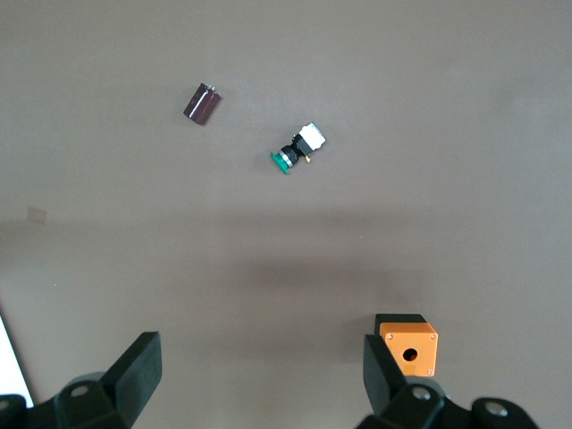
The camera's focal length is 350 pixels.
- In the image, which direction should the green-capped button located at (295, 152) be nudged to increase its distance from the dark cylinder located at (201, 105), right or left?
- Right.
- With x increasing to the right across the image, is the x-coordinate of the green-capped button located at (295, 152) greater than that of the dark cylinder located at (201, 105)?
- Yes.
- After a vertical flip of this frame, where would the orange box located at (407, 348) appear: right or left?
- Right.
